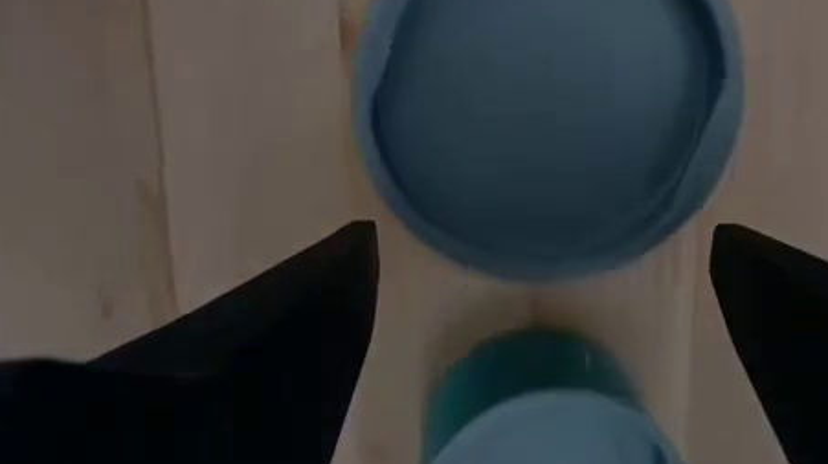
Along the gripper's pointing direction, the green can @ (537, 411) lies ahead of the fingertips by 0.7 centimetres.
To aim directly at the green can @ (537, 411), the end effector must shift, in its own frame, down.
